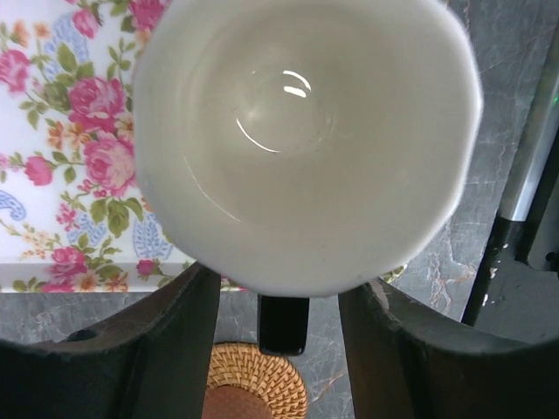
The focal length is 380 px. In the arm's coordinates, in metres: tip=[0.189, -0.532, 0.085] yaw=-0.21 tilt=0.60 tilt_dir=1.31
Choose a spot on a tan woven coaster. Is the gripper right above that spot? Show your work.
Tan woven coaster: pixel (264, 374)
Going straight down, the gripper lands at: (274, 210)
Error right in the image ≈ -0.008 m
Error up in the image ≈ -0.112 m
Image right, in the arm's axes = (cos(yaw), sin(yaw)) = (cos(-0.21), sin(-0.21)) = (0.978, -0.208)
Image up, in the arm's axes = (-sin(yaw), cos(yaw)) = (0.208, 0.978)
Move = error right · image right + error up · image up = -0.008 · (0.978, -0.208) + (-0.112) · (0.208, 0.978) = (-0.031, -0.108) m
New position = tip + move = (0.189, -0.532) + (-0.031, -0.108) = (0.158, -0.640) m
Distance to move = √((-0.031)² + (-0.108)²) = 0.112 m
Lined up (within 0.02 m)? 0.112 ≥ 0.02, so no
